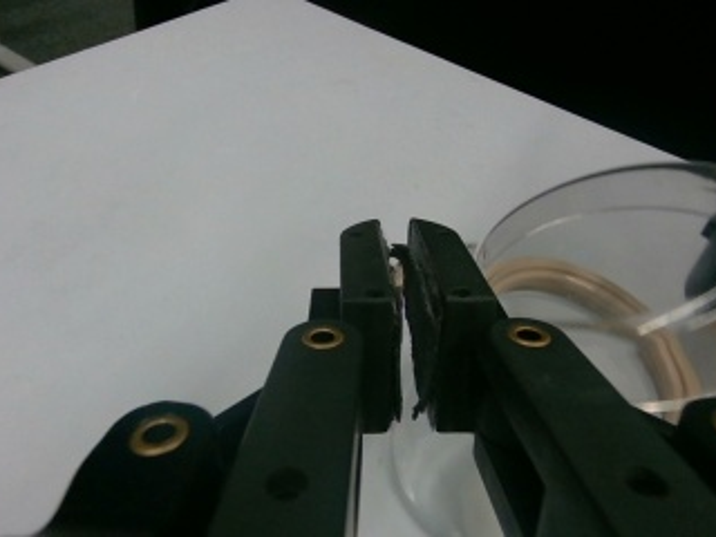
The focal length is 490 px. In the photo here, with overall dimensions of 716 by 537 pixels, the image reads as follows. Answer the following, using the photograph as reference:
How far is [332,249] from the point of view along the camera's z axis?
29.1 cm

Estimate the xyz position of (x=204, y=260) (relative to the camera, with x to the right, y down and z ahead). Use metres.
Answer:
(-0.084, -0.004, 0.265)

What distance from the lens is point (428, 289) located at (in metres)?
0.088

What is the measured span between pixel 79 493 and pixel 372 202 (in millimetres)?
288

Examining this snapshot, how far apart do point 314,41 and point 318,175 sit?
0.220m

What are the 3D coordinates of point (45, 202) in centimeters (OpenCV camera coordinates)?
(-17.4, -3.7, 27.1)

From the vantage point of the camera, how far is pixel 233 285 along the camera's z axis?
0.849 ft

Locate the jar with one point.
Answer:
[600, 359]

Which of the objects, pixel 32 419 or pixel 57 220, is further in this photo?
pixel 57 220

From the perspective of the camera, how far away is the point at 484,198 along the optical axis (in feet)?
1.167

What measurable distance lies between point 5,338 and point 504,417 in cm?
22.9

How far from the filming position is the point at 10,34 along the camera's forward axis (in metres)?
1.614

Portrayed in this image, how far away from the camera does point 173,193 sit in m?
0.295

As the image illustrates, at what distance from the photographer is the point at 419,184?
351mm

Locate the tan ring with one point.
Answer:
(600, 303)

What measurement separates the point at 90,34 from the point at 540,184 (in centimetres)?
188.3

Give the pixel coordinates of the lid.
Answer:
(658, 240)

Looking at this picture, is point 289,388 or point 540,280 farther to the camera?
point 540,280

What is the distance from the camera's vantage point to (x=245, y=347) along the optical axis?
0.235 meters

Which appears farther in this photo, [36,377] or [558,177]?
[558,177]
